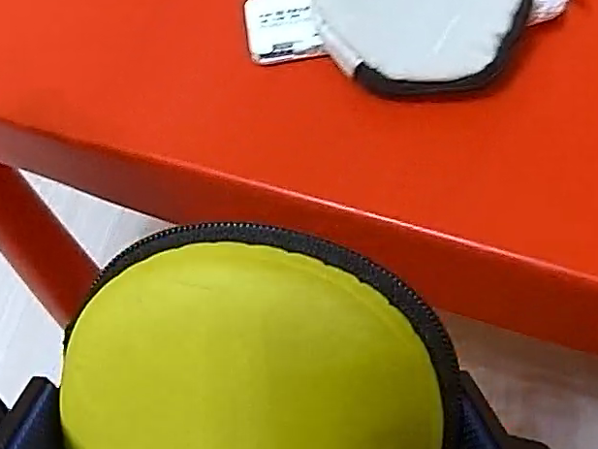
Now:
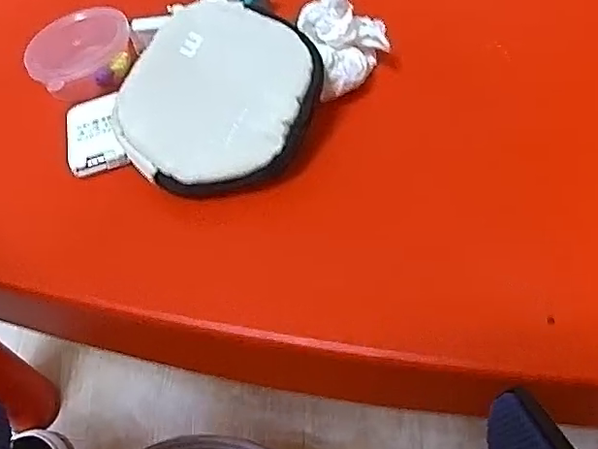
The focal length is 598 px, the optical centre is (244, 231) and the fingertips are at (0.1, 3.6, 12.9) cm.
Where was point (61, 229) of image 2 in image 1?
[244, 115]
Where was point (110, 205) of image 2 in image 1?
[301, 95]
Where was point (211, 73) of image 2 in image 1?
out of view
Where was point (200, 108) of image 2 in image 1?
[409, 7]
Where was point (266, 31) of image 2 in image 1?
out of view
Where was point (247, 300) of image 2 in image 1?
[458, 206]
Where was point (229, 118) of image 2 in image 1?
[440, 21]
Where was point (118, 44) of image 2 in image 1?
out of view
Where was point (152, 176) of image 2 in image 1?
[352, 70]
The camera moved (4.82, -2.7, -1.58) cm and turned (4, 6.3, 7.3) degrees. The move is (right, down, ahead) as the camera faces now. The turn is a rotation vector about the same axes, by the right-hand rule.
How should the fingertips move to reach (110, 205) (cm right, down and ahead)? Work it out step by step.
Same point in image 1: (301, 95)
Lens distortion: small
With the camera's turn undone = (301, 95) rotated by (-4, -6.3, -7.3) degrees = (220, 137)
Disparity in x = 220 - 110 = 110 px
Pixels from centre = 220 - 244 = -24 px
Depth = (focal length · move right - pixels from centre · move ahead) / disparity = (598 · 4.82 - (-24) · (-1.58)) / 110 = (2882.36 - 37.92) / 110 = 2844.44 / 110 = 25.9 cm
Right of the camera = (x - centre x) · depth / focal length = (110 - 244) · 25.9 / 598 = -5.8 cm
Down from the camera = (y - centre y) · depth / focal length = (205 - 231) · 25.9 / 598 = -1.1 cm
From the fingertips = (right, down, depth) - fingertips = (-5.8, -1.1, 25.9) - (0.1, 3.6, 12.9) = (-5.9, -4.7, 13.0) cm
Between the fingers? no
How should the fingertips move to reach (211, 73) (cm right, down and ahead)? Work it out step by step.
Same point in image 1: out of view, so can't triangulate
Depth by eye ≈ 24.2 cm
Right of the camera ≈ -1.4 cm
Down from the camera ≈ -6.6 cm
From the fingertips = (right, down, depth) - fingertips = (-1.4, -6.6, 24.2) - (0.1, 3.6, 12.9) = (-1.5, -10.2, 11.3) cm
Between the fingers? no
